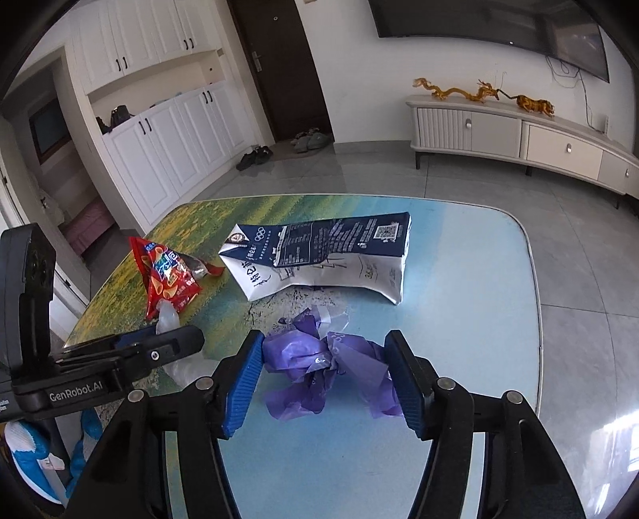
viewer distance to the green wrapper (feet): no green wrapper in this image
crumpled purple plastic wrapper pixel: (320, 367)
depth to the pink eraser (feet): not in view
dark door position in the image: (280, 68)
